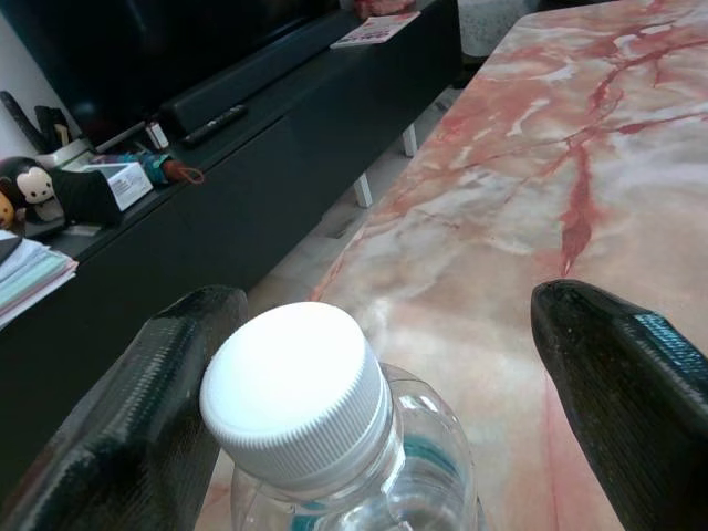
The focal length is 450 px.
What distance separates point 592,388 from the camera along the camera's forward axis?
0.076 metres

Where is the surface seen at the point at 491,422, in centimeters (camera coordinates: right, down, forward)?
(6.1, 7.3, 20.0)

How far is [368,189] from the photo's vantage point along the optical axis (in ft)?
5.133

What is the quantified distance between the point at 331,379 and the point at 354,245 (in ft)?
0.873

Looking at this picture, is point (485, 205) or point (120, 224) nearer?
point (485, 205)

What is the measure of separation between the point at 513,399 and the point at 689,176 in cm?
20.6

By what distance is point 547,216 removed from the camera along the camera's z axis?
0.297 m

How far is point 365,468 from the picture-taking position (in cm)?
7.0

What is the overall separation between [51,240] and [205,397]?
0.942 metres

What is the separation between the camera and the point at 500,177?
345mm

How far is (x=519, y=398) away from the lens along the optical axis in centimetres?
20.4

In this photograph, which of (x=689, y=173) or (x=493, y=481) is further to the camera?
(x=689, y=173)

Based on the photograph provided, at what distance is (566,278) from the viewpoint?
0.826ft

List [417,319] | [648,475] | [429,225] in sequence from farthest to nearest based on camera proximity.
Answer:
1. [429,225]
2. [417,319]
3. [648,475]

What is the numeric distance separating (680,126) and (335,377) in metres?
0.384

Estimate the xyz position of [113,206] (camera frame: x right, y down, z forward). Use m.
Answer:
(-0.445, -0.099, 0.811)

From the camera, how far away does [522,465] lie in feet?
0.598

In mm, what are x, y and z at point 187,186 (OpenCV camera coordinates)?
(-339, -149, 891)

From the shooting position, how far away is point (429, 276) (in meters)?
0.283

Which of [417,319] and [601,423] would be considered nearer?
[601,423]

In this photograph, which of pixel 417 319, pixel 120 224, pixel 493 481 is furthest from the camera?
pixel 120 224

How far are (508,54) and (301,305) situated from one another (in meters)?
0.569

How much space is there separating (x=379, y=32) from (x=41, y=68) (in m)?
0.913
